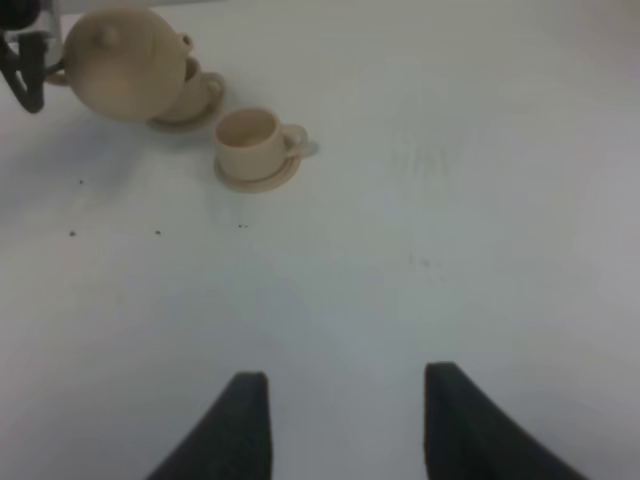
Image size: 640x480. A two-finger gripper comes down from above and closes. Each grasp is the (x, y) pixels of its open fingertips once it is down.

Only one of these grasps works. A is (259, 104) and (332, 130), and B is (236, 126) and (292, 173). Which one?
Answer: B

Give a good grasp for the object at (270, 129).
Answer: [[204, 160], [293, 165]]

